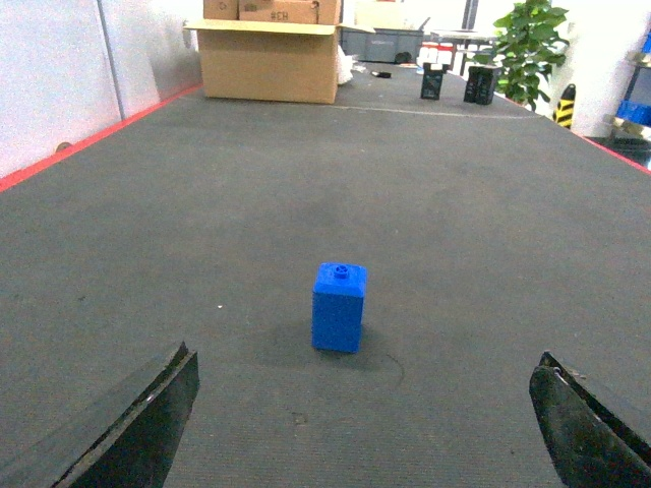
If I'm looking through this camera, how far away is the spot at pixel (152, 105)? (in millimetres)
1296

camera to the spot at pixel (511, 265) longer than camera to the spot at pixel (279, 353)?
Yes.

the spot at pixel (249, 395) vs the spot at pixel (31, 163), which is further away
spot at pixel (31, 163)

How far is the spot at pixel (26, 441) from where the picture was taken? (in millimetres)
294

Need depth of the spot at pixel (130, 435) from the camera. (in millimetres)
73

Distance between the spot at pixel (31, 163) and the spot at pixel (279, 353) please
(in millimetres)
737

How far off is the spot at pixel (130, 435) from the spot at pixel (152, 105)? (in millimetres)
1430

how far between the spot at pixel (26, 441) and the spot at pixel (511, 265)
(in millimetres)
527

